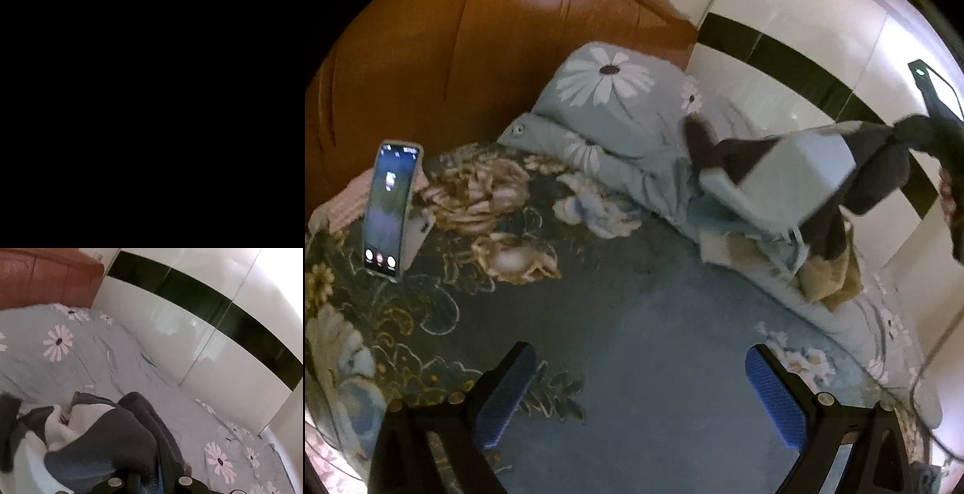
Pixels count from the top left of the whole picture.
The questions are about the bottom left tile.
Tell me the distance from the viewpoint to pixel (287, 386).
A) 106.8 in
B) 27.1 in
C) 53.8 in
C) 53.8 in
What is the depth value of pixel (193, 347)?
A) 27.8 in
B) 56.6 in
B) 56.6 in
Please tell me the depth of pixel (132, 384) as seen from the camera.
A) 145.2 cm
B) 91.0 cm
B) 91.0 cm
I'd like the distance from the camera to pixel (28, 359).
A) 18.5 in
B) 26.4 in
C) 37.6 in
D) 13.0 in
A) 18.5 in
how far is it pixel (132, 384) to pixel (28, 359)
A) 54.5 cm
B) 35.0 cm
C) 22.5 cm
A) 54.5 cm
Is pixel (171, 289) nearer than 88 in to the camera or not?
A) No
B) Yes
B) Yes
